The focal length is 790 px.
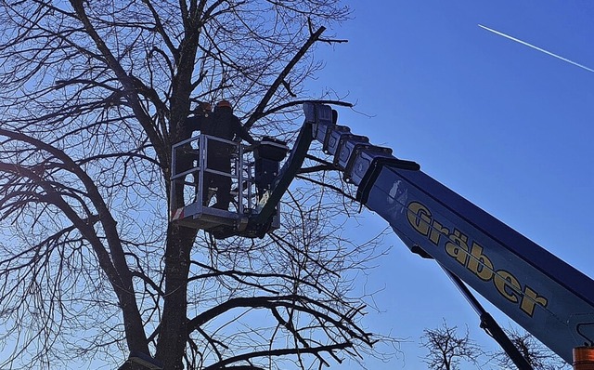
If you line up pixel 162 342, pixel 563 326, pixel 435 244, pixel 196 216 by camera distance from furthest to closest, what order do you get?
pixel 162 342 > pixel 196 216 > pixel 435 244 > pixel 563 326

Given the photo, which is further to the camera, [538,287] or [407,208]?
[407,208]

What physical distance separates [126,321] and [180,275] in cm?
89

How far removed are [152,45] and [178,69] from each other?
544mm

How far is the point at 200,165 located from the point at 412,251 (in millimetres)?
3164

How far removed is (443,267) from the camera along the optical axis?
5250 millimetres

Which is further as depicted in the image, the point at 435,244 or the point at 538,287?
the point at 435,244

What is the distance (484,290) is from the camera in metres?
4.77

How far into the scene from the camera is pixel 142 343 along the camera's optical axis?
368 inches

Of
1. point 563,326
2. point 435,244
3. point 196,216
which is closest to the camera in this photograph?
point 563,326

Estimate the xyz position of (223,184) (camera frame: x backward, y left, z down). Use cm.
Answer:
(-853, 80, -1)

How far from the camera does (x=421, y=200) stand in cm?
530

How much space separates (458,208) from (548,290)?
0.91m

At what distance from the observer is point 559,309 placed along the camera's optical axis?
4.23 metres

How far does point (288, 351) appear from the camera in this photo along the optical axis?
400 inches

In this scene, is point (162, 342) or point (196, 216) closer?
point (196, 216)

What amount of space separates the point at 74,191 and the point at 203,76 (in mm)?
2471

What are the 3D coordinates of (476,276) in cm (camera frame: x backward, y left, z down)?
(-478, -109, 55)

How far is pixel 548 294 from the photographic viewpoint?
14.0ft

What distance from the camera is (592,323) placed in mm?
4082

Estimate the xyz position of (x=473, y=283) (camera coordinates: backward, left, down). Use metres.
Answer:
(-4.84, -1.08, 0.60)

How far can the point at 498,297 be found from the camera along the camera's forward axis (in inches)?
182

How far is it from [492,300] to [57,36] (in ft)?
24.5
